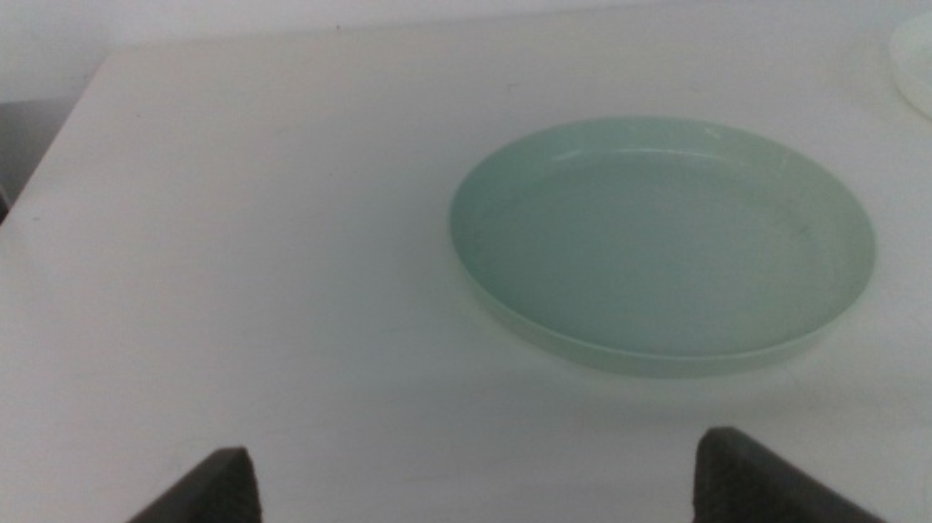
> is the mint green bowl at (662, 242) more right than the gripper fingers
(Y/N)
Y
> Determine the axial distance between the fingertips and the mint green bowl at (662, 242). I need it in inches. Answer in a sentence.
In the gripper's forward direction, the gap from the tips to the mint green bowl at (662, 242) measures 9.7 in.
